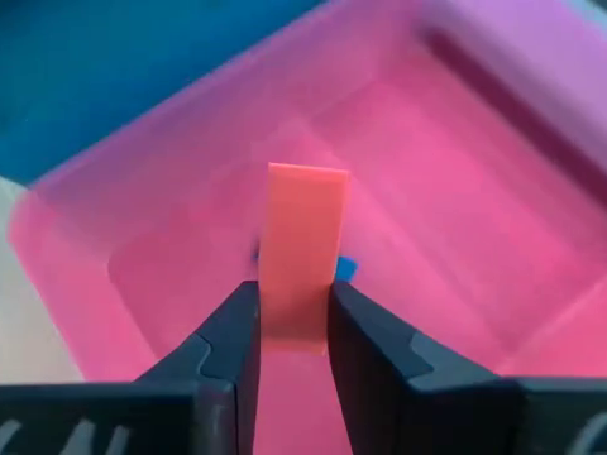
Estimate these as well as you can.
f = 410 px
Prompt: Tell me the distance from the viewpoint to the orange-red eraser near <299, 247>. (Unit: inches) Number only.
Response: 3.8

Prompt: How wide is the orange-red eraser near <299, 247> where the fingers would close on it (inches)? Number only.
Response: 0.7

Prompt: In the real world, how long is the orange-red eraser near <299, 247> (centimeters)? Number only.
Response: 4.3

